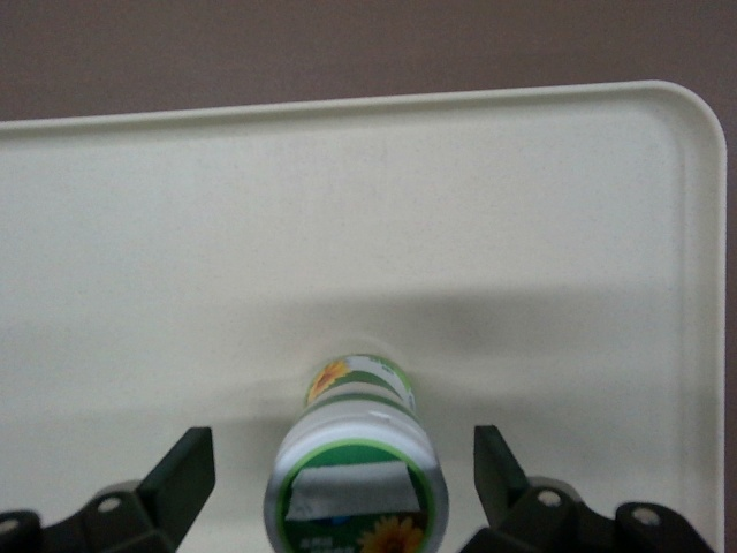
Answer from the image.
<question>Please compute the straight-line distance between the green gum near (355, 478) and the point at (62, 37).</question>
<answer>About 22.3 cm.</answer>
<question>Please compute the straight-line distance between the point at (373, 388) and the cream tray near (346, 207).</question>
<answer>About 8.5 cm.</answer>
<question>Please compute the straight-line distance between the point at (135, 120) and the point at (274, 105).</question>
<answer>About 6.2 cm.</answer>
<question>Please compute the straight-line distance between the point at (585, 247) and the point at (153, 274).</question>
<answer>About 20.2 cm.</answer>
